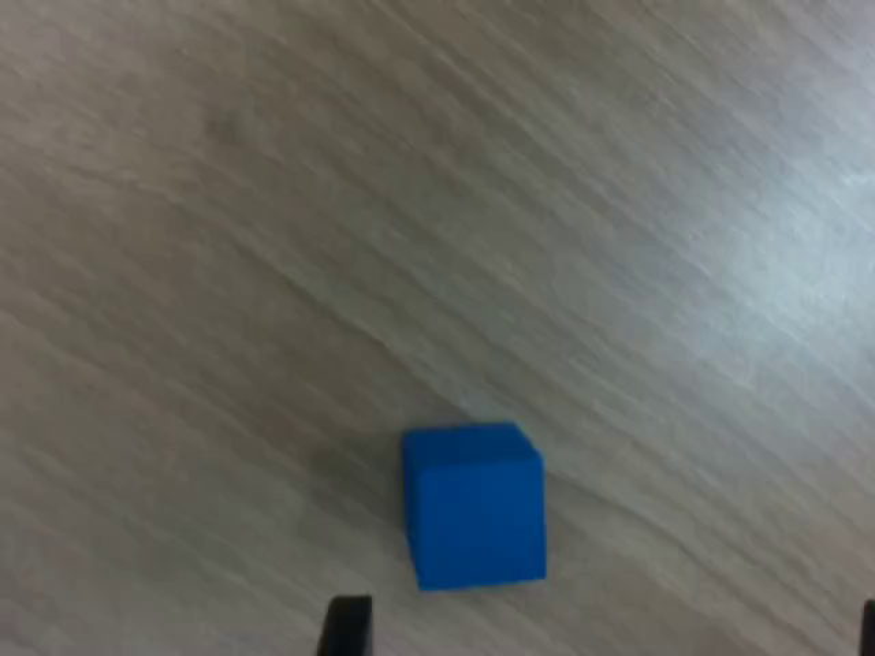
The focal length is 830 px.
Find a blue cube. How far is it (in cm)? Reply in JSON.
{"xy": [472, 477], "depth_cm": 16.0}
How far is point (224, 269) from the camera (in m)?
0.173
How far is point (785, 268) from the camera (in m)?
0.189
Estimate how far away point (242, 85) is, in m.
0.168
